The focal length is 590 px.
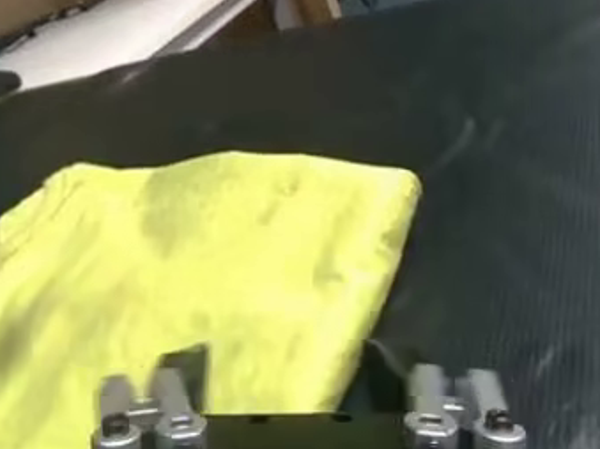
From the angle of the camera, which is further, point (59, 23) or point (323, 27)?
point (59, 23)

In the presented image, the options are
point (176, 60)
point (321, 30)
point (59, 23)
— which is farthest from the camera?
point (59, 23)

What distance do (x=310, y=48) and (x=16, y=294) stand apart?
14.12 inches

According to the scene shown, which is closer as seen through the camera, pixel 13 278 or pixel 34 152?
pixel 13 278

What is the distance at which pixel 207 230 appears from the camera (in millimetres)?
303

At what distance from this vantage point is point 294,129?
431 mm

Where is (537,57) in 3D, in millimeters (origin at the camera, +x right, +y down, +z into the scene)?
(153, -108, 387)

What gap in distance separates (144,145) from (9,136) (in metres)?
0.291

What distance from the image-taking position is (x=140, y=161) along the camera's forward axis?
48.5cm

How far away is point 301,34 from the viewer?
1.951 ft

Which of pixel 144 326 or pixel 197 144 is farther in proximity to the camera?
pixel 197 144

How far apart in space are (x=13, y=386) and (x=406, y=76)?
32.8cm

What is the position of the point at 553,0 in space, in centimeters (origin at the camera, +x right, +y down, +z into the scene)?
(18.8, -16.7, 44.7)

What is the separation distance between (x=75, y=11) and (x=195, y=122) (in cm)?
118.2

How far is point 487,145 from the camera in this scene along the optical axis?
1.074ft

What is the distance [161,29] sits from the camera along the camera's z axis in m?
0.929

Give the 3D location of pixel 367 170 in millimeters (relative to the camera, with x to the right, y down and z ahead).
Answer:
(33, -27, 297)

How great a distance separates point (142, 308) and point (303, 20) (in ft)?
3.667

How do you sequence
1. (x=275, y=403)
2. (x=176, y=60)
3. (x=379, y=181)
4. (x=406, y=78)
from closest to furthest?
(x=275, y=403), (x=379, y=181), (x=406, y=78), (x=176, y=60)

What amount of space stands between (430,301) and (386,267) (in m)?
0.024

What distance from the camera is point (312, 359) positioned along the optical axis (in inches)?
9.60

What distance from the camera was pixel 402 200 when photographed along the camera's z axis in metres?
0.283

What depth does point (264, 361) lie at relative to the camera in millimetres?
248
